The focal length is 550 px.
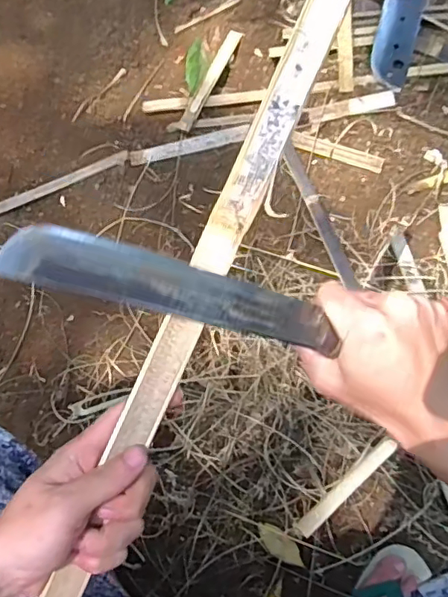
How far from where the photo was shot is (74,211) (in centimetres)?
103.7

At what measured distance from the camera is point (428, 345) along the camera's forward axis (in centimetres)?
37.1

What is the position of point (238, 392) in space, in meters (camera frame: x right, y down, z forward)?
(0.021, 0.148, 0.854)

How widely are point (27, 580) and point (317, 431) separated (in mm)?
583

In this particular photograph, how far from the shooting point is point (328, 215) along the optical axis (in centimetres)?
100.3

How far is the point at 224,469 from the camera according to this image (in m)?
0.82

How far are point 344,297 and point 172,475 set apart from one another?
0.54 meters

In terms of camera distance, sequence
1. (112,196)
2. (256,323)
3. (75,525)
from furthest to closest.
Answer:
(112,196) → (256,323) → (75,525)

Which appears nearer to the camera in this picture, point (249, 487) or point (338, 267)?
point (249, 487)

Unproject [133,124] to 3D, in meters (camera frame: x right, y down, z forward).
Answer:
(-0.181, -0.338, 1.092)

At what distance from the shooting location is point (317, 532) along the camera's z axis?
787 millimetres

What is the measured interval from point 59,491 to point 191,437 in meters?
0.51

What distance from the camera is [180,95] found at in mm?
1106

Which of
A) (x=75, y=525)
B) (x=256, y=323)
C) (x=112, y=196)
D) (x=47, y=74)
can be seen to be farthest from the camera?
(x=47, y=74)

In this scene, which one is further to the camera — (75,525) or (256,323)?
(256,323)

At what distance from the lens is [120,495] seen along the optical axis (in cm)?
34.0

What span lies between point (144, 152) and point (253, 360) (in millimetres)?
463

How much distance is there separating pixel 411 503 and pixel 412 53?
80.1 cm

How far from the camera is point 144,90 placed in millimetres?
1127

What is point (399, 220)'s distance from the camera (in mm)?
1009

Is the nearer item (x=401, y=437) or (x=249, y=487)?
(x=401, y=437)

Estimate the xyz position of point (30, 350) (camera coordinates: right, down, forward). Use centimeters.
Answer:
(-33.5, 9.1, 91.6)

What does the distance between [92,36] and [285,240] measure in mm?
642
